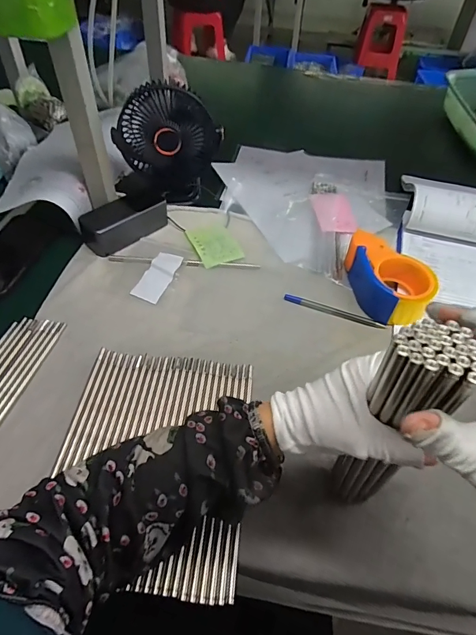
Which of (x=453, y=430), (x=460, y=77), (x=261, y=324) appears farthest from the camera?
(x=460, y=77)

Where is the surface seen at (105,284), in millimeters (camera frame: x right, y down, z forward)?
(-187, -47, 573)

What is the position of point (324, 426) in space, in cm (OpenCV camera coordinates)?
(5.9, 7.4, 27.7)

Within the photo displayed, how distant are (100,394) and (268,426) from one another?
0.25 metres

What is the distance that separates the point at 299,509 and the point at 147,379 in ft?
0.72

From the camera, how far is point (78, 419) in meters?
0.45

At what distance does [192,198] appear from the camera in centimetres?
72.6

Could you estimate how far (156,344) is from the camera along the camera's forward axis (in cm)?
51.1

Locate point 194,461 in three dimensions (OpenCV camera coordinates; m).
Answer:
(-0.031, 0.101, 0.285)

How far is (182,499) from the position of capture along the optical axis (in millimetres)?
285

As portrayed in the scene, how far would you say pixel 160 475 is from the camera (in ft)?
0.92

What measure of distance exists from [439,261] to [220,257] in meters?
0.34

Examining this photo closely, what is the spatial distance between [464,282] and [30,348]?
61.5cm

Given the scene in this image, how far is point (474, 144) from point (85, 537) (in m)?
1.00

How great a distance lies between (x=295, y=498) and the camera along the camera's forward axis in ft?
1.33

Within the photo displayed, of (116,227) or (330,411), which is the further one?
(116,227)

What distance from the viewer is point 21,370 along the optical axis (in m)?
0.48

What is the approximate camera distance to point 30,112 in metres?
0.89

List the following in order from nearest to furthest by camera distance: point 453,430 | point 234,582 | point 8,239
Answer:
point 453,430 < point 234,582 < point 8,239

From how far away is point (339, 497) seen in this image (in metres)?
0.40

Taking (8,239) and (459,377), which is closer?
(459,377)

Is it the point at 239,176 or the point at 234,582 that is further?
the point at 239,176

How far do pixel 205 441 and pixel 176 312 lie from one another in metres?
0.28
